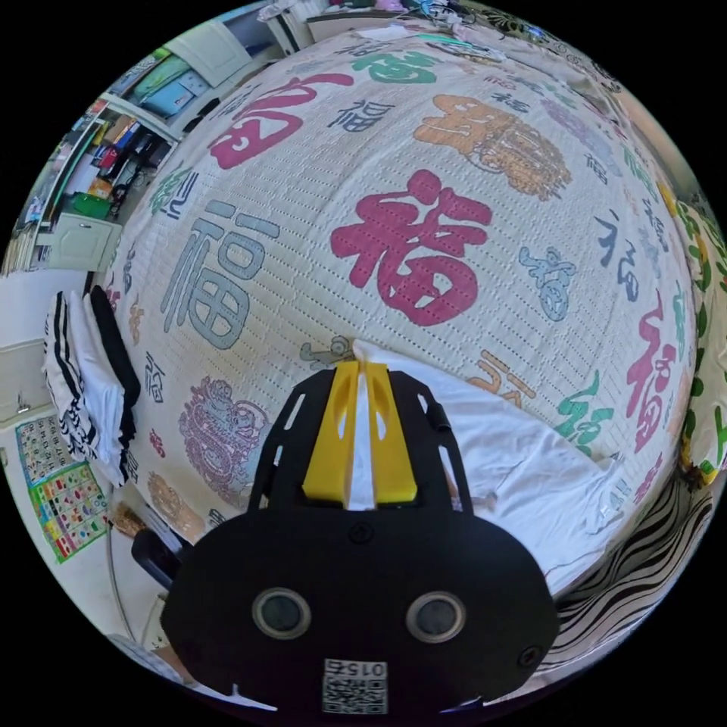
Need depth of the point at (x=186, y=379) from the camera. 20 centimetres
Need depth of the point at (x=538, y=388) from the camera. 15 centimetres
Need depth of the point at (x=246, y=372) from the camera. 19 centimetres
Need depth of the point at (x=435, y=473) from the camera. 6 centimetres
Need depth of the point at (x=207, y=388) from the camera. 20 centimetres
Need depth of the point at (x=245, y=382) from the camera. 19 centimetres
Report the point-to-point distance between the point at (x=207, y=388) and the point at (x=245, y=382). 6 centimetres
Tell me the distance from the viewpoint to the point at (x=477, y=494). 17 centimetres
